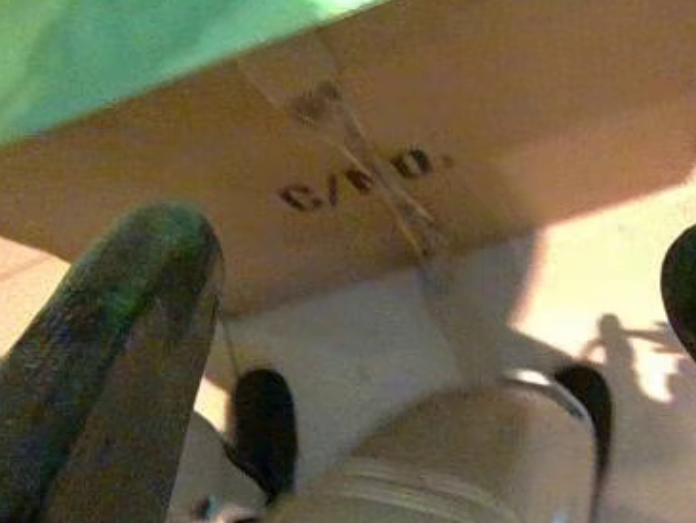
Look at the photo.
Let me know the depth of the brown cardboard box at (426,172). In cm, please. A rough figure will do. Number only. Answer: 55
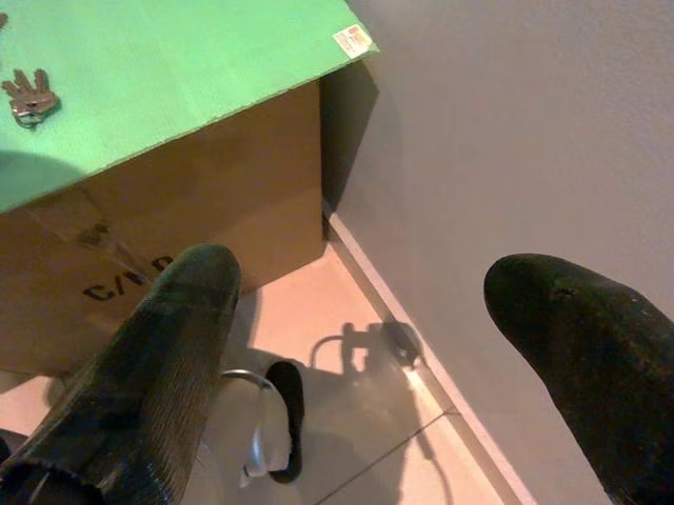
Let me know the depth of the small label at (354,41). In cm, please. A rough figure will do. Number only. Answer: 35
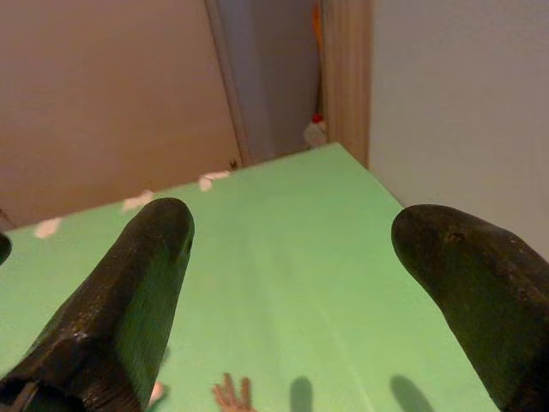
Let me know the depth of the keys at (228,393). In cm, please. A rough figure will do. Number only. Answer: 30
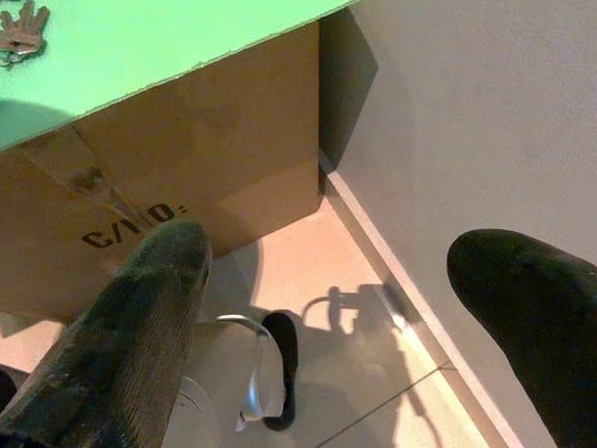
Let me know the depth of the cardboard box at (204,159). In cm, please. A rough figure will do. Number only. Answer: 46
